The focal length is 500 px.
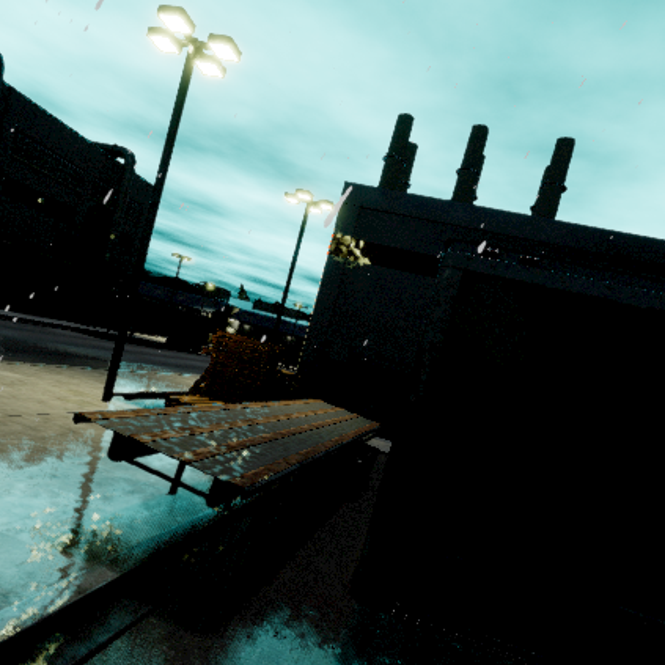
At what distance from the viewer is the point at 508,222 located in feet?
73.6

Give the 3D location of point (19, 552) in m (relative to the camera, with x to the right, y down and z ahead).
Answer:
(-3.18, 2.25, 4.90)

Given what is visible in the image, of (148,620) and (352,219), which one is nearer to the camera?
(148,620)

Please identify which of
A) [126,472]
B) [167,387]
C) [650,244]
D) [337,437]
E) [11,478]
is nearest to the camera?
[11,478]

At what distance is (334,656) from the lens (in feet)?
16.1

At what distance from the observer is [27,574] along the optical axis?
14.9 ft

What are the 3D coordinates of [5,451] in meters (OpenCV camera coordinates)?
(-5.13, 1.90, 7.72)

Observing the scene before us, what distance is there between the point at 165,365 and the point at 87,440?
2232cm

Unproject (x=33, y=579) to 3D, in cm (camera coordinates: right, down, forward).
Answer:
(-281, 233, 450)

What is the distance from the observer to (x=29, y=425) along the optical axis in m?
9.53

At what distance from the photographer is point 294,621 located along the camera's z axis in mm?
5389

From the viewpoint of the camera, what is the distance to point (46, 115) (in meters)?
39.1

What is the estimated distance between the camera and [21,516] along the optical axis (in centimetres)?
569

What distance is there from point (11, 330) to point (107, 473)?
952 inches

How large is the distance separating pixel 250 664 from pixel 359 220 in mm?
21538

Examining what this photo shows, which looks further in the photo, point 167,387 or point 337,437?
point 167,387

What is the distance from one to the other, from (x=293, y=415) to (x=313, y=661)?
19.1ft

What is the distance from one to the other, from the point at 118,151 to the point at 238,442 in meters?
46.8

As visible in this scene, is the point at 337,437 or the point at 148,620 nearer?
the point at 148,620

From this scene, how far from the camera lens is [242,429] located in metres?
7.40

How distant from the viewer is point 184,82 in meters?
14.0

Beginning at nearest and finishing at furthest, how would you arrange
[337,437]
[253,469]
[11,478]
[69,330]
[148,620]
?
[148,620] → [253,469] → [11,478] → [337,437] → [69,330]

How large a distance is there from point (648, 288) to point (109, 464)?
26.8 feet
